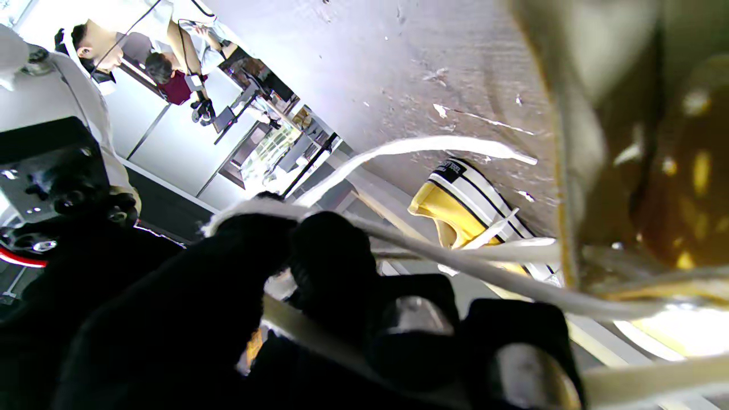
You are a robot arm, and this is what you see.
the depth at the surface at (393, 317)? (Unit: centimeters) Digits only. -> 6.1
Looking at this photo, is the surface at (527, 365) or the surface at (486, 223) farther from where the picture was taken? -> surface at (486, 223)
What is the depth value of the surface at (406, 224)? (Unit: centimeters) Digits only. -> 77.8
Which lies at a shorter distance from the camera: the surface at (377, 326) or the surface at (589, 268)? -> surface at (377, 326)
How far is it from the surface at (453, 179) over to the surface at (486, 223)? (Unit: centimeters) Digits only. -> 5.0
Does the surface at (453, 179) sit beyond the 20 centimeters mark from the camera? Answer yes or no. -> yes
